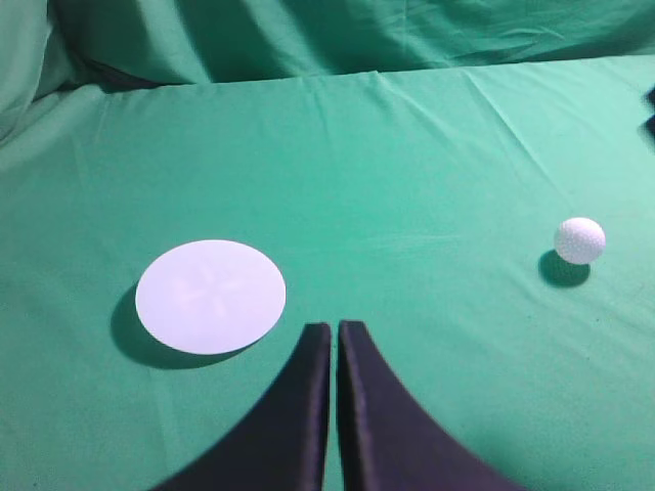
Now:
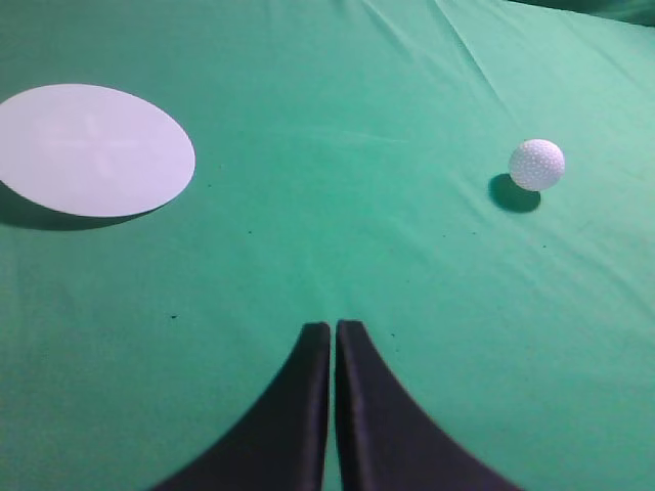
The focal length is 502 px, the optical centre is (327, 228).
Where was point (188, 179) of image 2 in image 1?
[282, 306]
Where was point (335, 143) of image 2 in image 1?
[395, 249]
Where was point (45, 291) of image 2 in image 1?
[194, 420]
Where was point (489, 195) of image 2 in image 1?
[540, 275]
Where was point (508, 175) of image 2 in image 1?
[554, 251]
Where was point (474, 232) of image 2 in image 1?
[528, 316]
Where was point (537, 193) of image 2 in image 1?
[586, 265]
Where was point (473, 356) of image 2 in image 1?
[535, 438]
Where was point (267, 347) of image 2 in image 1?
hidden
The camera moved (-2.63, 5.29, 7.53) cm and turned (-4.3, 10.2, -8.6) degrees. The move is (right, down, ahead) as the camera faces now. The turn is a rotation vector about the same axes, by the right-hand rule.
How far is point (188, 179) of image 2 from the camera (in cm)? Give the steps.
In image 1: (282, 306)
Lens distortion: small
Corrected for the turn = (282, 306) rotated by (4.3, -10.2, 8.6) degrees = (182, 255)
Parallax in y = 255 − 179 = 76 px
Pixels from centre = 255 − 228 = 27 px
Depth = (focal length × move down − pixels from centre × move ahead) / parallax = (502 × 5.29 − 27 × 7.53) / 76 = (2655.58 − 203.31) / 76 = 2452.27 / 76 = 32.3 cm
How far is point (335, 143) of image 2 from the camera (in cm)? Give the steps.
In image 1: (395, 249)
Lens distortion: small
Corrected for the turn = (395, 249) rotated by (4.3, -10.2, 8.6) degrees = (304, 215)
Parallax in y = 215 − 143 = 72 px
Pixels from centre = 215 − 228 = -13 px
Depth = (focal length × move down − pixels from centre × move ahead) / parallax = (502 × 5.29 − (-13) × 7.53) / 72 = (2655.58 − (-97.89)) / 72 = 2753.47 / 72 = 38.2 cm
